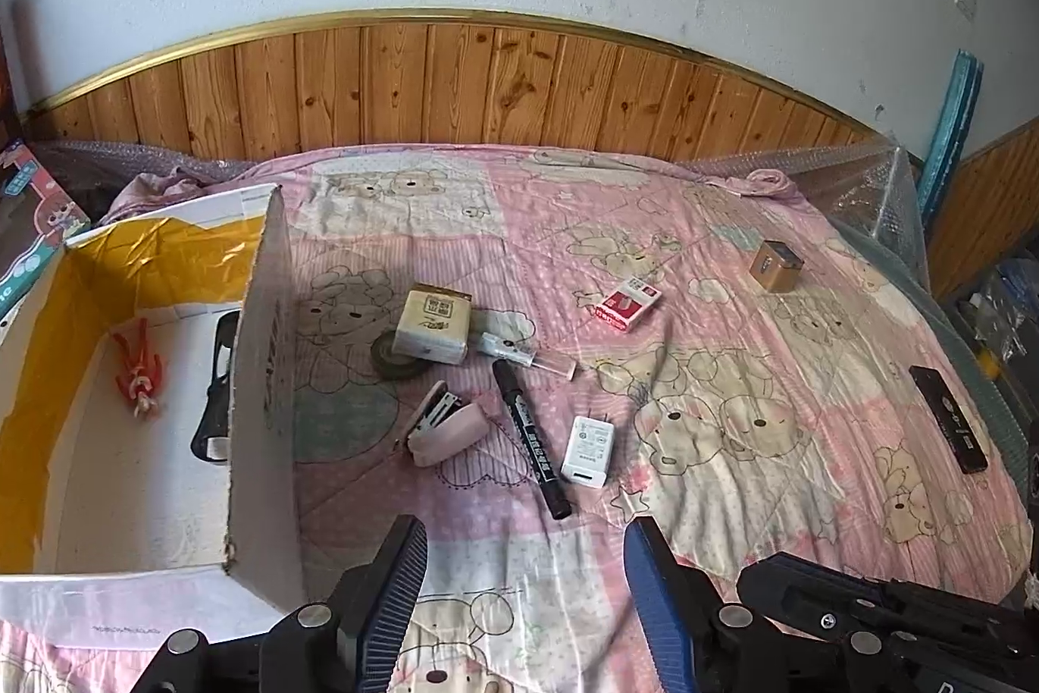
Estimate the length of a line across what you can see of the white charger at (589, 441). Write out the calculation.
True span ~ 4.7 cm
Endpoints: (580, 484), (595, 419)
Apparent span = sqrt((595 - 580)**2 + (484 - 419)**2) = 67 px
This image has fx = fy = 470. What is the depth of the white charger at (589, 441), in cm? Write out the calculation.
Depth = focal length * true span / apparent span = 470 * 4.7 / 67 = 33.0 cm
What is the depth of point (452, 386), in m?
0.355
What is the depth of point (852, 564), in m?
0.296
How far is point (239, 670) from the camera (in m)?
0.061
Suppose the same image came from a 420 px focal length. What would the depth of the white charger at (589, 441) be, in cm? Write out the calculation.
Depth = focal length * true span / apparent span = 420 * 4.7 / 67 = 29.5 cm
